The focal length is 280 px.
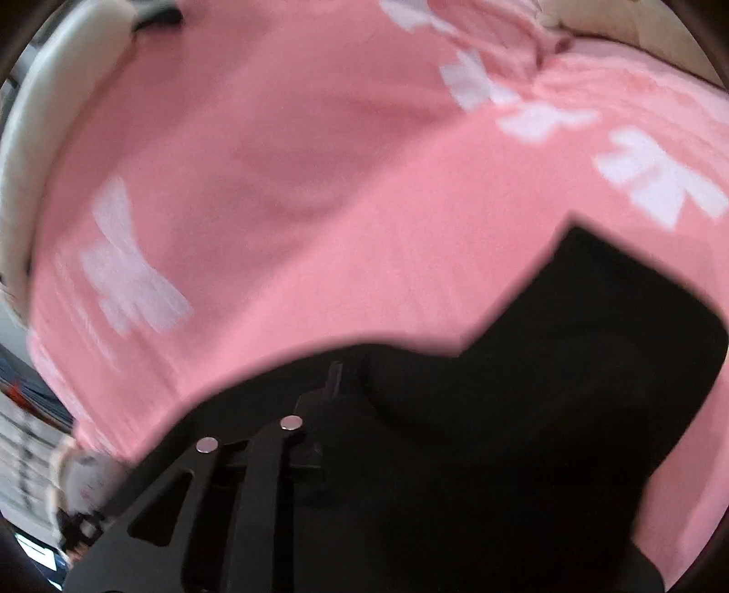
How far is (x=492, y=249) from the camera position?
0.544ft

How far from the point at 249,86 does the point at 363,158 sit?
184 millimetres

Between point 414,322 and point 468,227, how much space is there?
0.078 m

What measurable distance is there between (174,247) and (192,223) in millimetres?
47

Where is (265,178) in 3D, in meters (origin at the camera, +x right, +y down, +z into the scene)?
(-0.118, -0.146, 0.308)

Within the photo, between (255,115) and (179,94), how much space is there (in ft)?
0.473

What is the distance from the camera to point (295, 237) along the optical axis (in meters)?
0.333

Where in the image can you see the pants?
(570, 388)

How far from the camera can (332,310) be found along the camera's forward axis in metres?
0.238

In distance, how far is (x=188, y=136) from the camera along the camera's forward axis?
0.921 feet

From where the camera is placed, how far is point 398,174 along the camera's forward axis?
283mm

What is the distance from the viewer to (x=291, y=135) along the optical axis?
29.0 cm

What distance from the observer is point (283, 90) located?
0.876ft

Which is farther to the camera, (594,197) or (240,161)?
(240,161)

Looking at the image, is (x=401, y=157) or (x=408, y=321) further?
(x=401, y=157)

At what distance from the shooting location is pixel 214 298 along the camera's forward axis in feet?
1.187

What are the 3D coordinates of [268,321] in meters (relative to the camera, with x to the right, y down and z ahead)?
(-0.107, 0.026, 0.307)

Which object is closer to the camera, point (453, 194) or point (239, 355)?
point (453, 194)
